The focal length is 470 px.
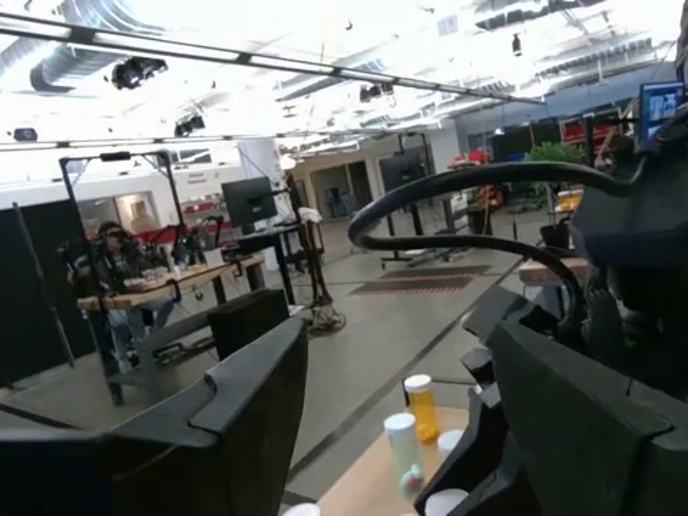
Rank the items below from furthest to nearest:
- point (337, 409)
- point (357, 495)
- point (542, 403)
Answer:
point (337, 409)
point (357, 495)
point (542, 403)

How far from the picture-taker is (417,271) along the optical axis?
5655 millimetres

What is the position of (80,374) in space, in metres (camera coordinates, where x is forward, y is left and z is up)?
(4.452, 2.468, -1.099)

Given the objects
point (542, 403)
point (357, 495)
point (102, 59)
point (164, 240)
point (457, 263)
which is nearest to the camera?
point (542, 403)

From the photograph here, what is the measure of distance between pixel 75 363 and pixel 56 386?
471 millimetres

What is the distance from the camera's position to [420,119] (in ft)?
17.955

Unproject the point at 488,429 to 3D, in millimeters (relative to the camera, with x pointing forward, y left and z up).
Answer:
(226, -72, -85)

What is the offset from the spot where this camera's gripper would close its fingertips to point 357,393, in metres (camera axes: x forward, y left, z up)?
(2.771, -0.072, -0.822)

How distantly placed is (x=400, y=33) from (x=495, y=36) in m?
1.054

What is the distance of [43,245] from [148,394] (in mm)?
2048

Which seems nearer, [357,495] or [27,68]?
[357,495]

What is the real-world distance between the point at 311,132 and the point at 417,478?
5.416m

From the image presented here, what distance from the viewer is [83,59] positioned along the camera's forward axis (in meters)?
4.104

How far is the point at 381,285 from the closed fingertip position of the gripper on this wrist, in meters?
5.266

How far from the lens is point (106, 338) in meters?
3.577

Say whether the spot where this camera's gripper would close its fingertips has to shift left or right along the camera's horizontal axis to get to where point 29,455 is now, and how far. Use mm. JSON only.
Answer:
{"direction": "left", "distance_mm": 39}

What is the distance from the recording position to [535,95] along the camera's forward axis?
5116 mm

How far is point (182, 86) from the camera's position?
519.4cm

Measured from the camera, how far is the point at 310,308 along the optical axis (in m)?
4.612

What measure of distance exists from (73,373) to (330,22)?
166.11 inches

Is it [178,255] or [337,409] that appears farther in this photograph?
[178,255]

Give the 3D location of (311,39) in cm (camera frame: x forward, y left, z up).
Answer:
(480.2, 32.7, 225.1)

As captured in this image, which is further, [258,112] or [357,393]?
[258,112]

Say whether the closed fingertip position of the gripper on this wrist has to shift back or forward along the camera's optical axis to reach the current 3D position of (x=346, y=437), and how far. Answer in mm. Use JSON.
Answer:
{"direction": "forward", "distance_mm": 2309}

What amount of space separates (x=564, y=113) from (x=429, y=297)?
2520 mm

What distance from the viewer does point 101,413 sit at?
3448 millimetres

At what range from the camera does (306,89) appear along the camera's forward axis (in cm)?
538.0
